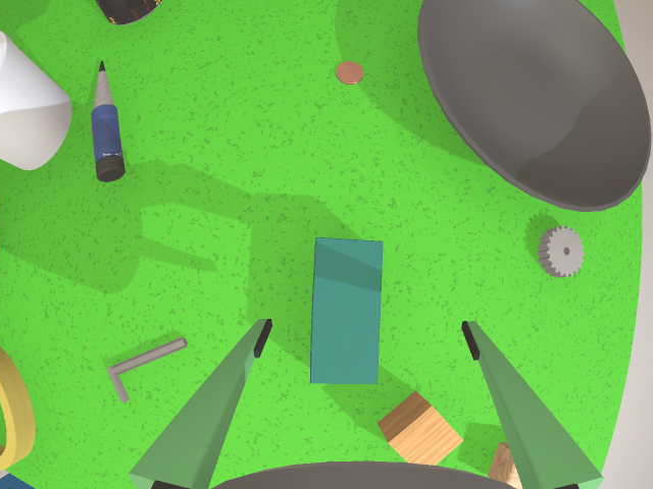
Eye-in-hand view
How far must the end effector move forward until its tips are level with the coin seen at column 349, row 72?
10.1 centimeters.
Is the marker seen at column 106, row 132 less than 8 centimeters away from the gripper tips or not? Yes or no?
No.
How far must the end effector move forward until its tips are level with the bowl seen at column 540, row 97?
12.2 centimeters.
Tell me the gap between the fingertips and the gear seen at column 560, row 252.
14.1 centimeters.
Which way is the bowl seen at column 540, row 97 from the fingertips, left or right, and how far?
Right by 13.1 centimeters.
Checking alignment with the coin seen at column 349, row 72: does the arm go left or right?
Left.
